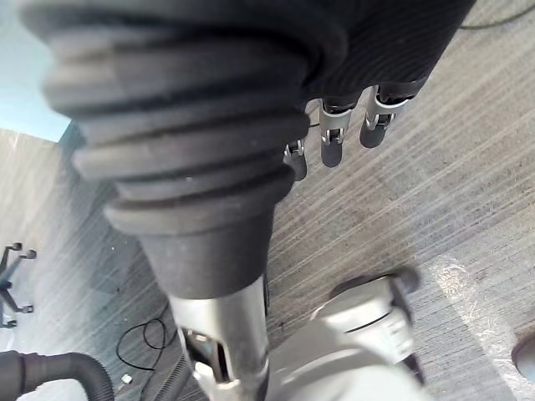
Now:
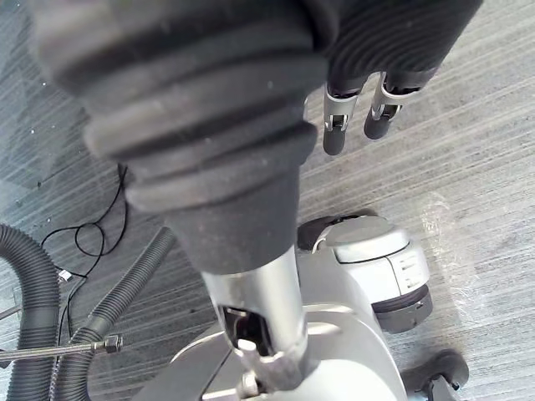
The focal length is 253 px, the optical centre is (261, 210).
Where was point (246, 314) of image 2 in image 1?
on the gripper
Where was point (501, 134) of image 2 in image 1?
[497, 186]
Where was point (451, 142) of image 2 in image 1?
[447, 203]
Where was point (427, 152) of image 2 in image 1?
[424, 217]
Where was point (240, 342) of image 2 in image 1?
on the gripper
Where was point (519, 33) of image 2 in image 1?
[486, 87]
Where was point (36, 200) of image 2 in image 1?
[116, 302]
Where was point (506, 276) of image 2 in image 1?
out of view
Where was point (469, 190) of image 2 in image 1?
[481, 247]
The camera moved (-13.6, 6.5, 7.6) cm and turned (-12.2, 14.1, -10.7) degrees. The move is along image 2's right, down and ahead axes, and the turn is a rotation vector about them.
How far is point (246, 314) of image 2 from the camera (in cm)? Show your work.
In image 1: it moves with the camera, so can't triangulate
Estimated depth ~ 5.9 cm
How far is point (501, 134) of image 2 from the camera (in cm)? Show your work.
In image 1: (497, 186)
Lens distortion: small
Without the rotation = (497, 186) rotated by (12.2, -14.1, 10.7) degrees = (409, 172)
Disparity in x = 409 - 501 = -92 px
Pixels from centre = 409 - 261 = 148 px
Depth = (focal length * move right - pixels from centre * move ahead) / disparity = (253 * (-13.6) - 148 * 7.6) / (-92) = (-3440.8 - 1124.8) / (-92) = -4565.6 / (-92) = 49.6 cm
